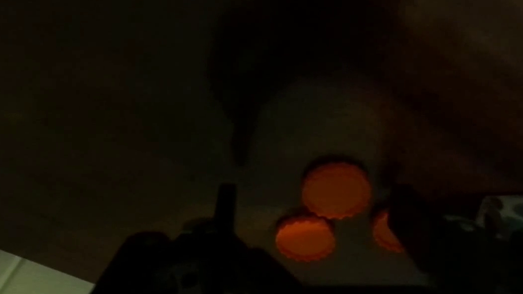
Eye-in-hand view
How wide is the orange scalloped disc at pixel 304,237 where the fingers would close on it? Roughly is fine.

I'd put it at 3 centimeters.

